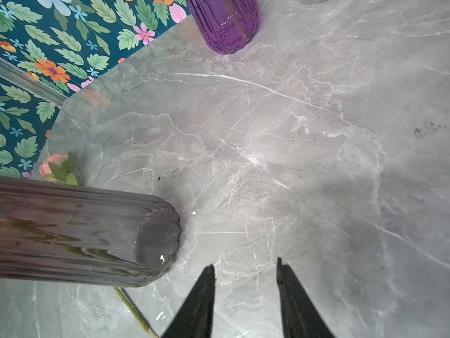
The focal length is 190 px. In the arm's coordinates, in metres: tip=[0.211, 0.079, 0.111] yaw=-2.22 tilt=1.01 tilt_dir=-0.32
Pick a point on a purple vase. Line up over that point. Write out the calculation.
Purple vase: pixel (225, 19)
Spot straight below the gripper: (296, 270)
Gap right in the image ≈ -0.056 m
Gap up in the image ≈ 0.334 m
Image right, in the arm's axes = (cos(yaw), sin(yaw)) = (cos(-2.22), sin(-2.22)) = (-0.605, -0.797)
Image up, in the arm's axes = (-sin(yaw), cos(yaw)) = (0.797, -0.605)
Move = gap right * image right + gap up * image up = -0.056 * (-0.605, -0.797) + 0.334 * (0.797, -0.605) = (0.300, -0.157) m
Goal = tip + move = (0.211, 0.079) + (0.300, -0.157) = (0.511, -0.078) m
Distance to move = sqrt(0.300^2 + (-0.157)^2) = 0.339 m
Lined up before the move (within 0.02 m)? 0.339 >= 0.02, so no
